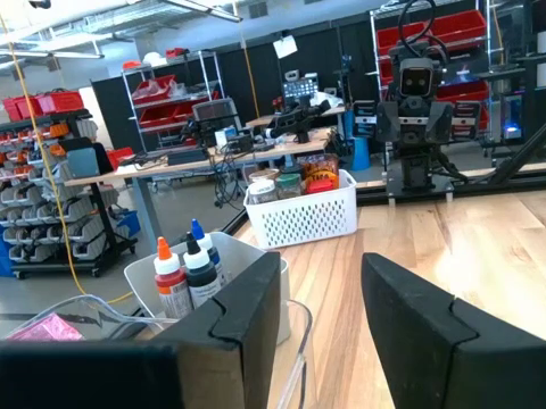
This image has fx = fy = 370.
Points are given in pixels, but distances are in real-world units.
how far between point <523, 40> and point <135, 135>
15.6 ft.
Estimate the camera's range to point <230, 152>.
7.5 ft.
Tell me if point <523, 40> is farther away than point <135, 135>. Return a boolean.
False
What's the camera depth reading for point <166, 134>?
16.8 ft.
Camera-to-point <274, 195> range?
2.1 ft.
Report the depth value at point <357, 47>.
14.2 ft.
